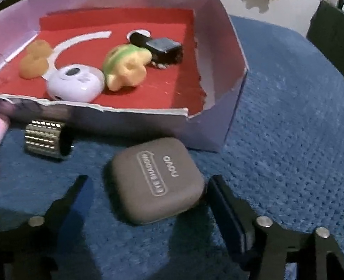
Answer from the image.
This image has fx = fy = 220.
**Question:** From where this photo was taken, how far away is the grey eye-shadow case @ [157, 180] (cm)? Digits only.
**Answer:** 11.6

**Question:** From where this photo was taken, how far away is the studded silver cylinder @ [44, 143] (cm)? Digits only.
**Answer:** 12.5

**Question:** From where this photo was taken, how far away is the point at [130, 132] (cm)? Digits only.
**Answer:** 14.4

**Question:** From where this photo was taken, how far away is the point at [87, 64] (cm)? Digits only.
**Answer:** 22.2

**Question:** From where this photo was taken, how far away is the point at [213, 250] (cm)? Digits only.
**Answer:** 10.9

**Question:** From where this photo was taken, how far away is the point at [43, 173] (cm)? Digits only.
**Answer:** 13.1

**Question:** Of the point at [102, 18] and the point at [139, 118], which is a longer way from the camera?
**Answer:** point at [102, 18]

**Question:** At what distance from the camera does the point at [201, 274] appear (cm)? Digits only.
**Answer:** 10.0

